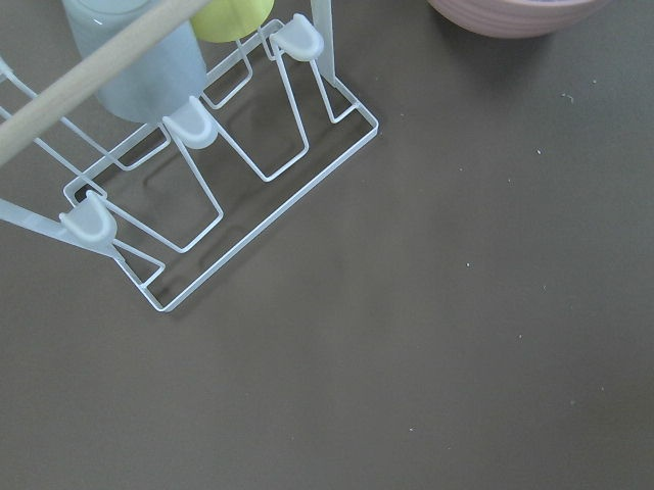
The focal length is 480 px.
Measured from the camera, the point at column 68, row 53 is 42 centimetres away.
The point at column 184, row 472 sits 36 centimetres from the camera.
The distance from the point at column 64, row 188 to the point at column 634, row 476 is 49 centimetres.
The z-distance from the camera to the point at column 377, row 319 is 37 centimetres.
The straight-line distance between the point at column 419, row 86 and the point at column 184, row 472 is 36 centimetres.
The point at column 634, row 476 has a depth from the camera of 34 centimetres.
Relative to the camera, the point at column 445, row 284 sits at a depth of 37 centimetres.
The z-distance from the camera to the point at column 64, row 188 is 39 centimetres.
